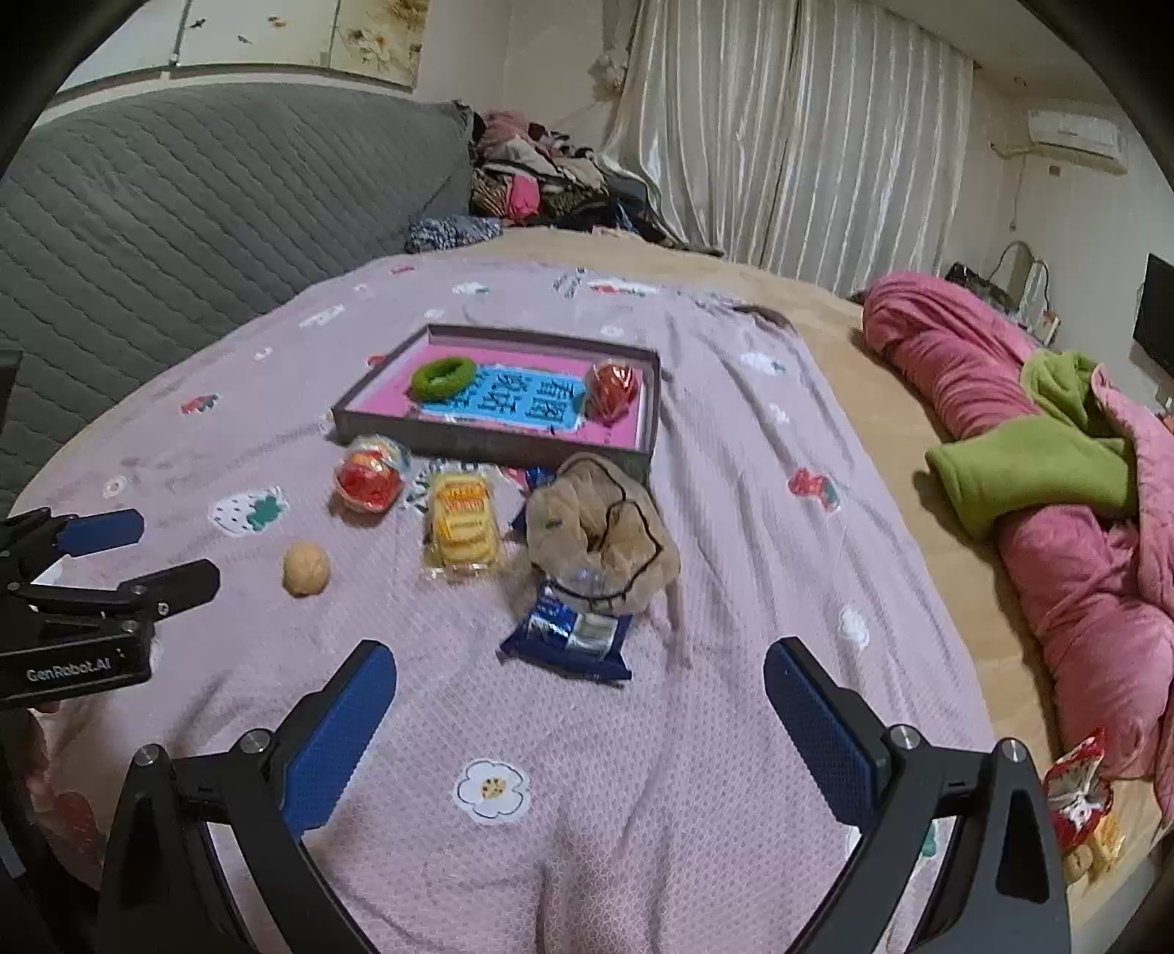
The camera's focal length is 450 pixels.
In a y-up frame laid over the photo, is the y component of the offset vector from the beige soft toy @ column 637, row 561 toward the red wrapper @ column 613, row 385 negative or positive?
positive
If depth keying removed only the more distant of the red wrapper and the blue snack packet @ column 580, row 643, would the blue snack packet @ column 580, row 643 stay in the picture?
yes
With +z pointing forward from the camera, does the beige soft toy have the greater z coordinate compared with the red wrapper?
no
